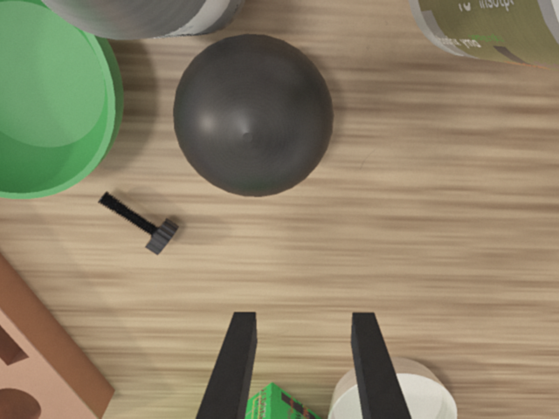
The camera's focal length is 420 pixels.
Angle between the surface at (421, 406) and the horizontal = 0 degrees
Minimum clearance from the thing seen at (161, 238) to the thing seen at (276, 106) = 47 mm
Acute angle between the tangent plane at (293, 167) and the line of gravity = 52 degrees
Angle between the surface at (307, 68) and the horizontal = 68 degrees
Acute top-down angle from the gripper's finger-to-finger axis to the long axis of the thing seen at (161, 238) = 40 degrees
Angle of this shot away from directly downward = 23 degrees
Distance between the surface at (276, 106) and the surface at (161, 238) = 107 mm
